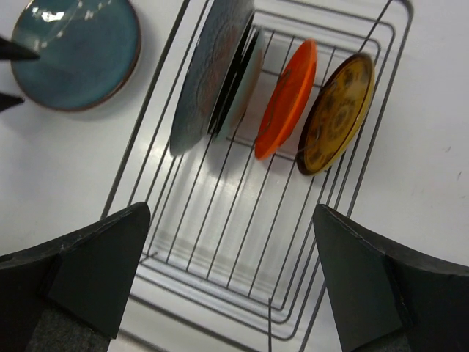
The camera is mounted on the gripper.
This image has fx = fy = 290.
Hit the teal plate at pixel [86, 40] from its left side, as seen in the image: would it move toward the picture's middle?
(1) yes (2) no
1
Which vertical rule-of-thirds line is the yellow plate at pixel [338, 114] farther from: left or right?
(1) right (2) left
2
